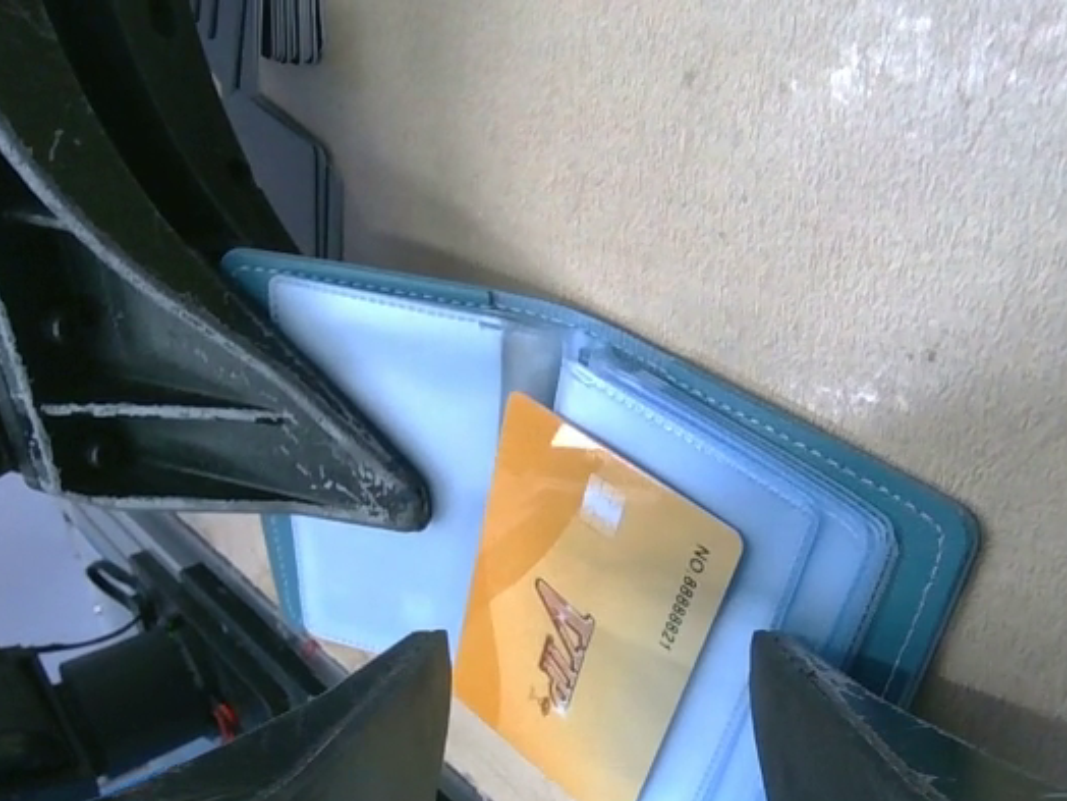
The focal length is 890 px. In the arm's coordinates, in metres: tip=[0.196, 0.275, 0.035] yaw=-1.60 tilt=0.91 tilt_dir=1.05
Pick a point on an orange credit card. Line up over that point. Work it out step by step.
Orange credit card: pixel (607, 559)
Spot straight below the gripper: (668, 622)
Offset right in the picture: about -0.015 m
Offset up in the picture: about 0.007 m
Picture right, in the arm's axes = (cos(yaw), sin(yaw)) = (cos(-1.60), sin(-1.60)) = (-0.029, -1.000)
Picture up, in the arm's axes = (-sin(yaw), cos(yaw)) = (1.000, -0.029)
Move = offset right * picture right + offset up * picture up = -0.015 * (-0.029, -1.000) + 0.007 * (1.000, -0.029) = (0.007, 0.015) m
New position = tip + move = (0.196, 0.275) + (0.007, 0.015) = (0.203, 0.290) m
Distance to move = sqrt(0.007^2 + 0.015^2) = 0.017 m
Lined up to begin with (within 0.02 m)? 0.017 < 0.02, so yes
